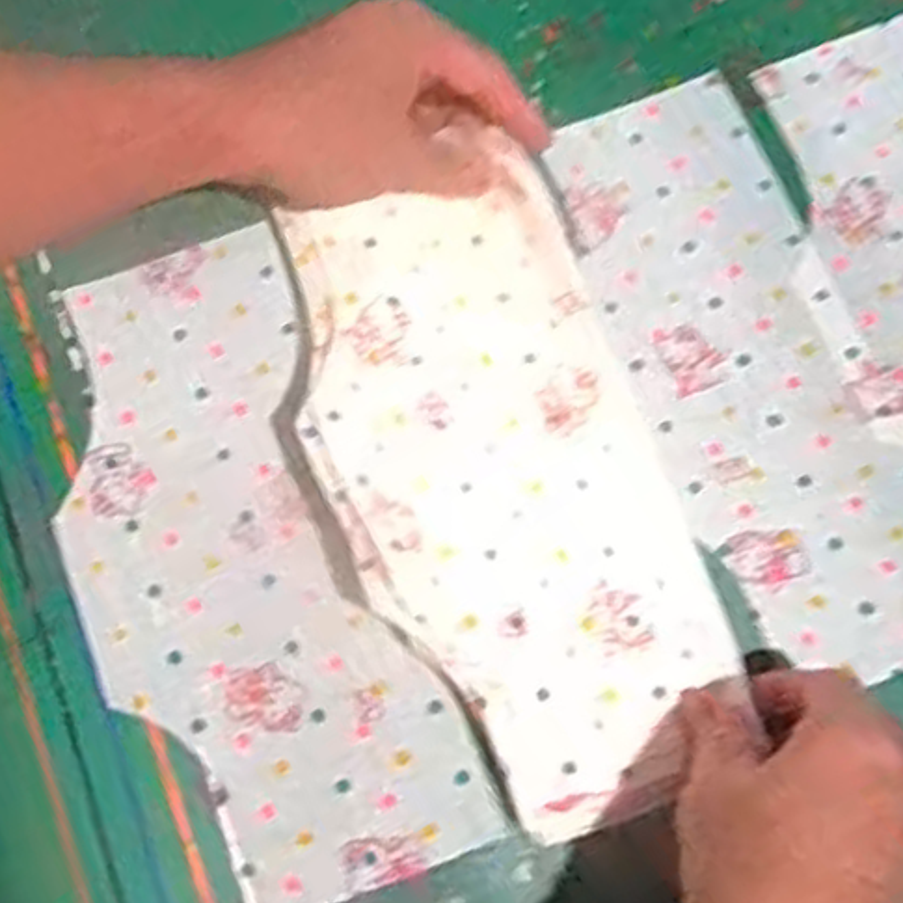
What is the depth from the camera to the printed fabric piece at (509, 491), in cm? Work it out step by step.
Edge pixels: (370, 200), (631, 816)
Actual size parallel to the image plane ≈ 28.3 cm
Size in the image = √((631 - 370)² + (816 - 200)²) = 669 px
Focal length ≈ 1170 px
Depth = focal length · actual size / size in the image = 1170 · 28.3 / 669 = 49.5 cm
